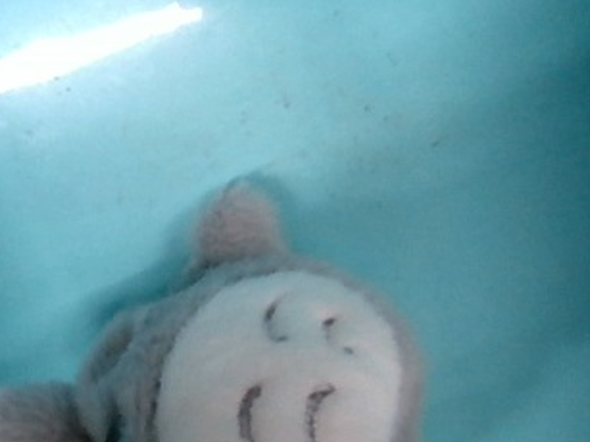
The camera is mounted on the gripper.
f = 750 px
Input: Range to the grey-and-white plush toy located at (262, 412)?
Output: ~13.2 cm
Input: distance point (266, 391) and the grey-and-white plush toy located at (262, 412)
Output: ~0.4 cm
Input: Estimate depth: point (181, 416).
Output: ~13.1 cm
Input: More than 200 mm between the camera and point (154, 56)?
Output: no
